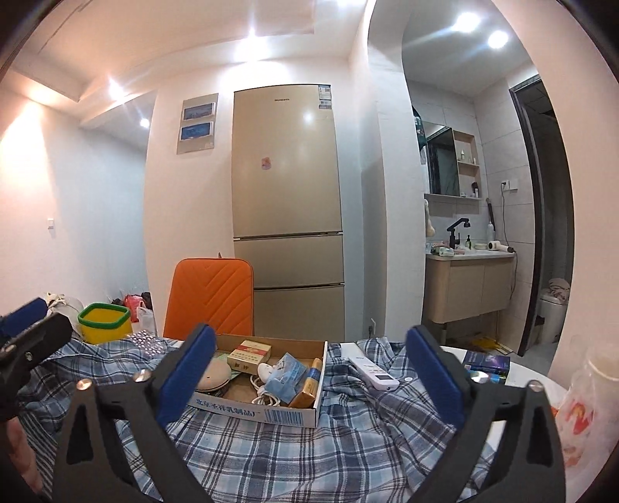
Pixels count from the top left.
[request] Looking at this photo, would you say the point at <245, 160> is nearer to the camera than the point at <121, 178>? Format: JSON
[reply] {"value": true}
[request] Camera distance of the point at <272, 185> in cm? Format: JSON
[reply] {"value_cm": 108.2}
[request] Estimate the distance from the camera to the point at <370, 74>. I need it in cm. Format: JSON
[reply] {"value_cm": 110.1}
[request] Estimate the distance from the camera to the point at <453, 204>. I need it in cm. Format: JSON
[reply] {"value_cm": 164.0}
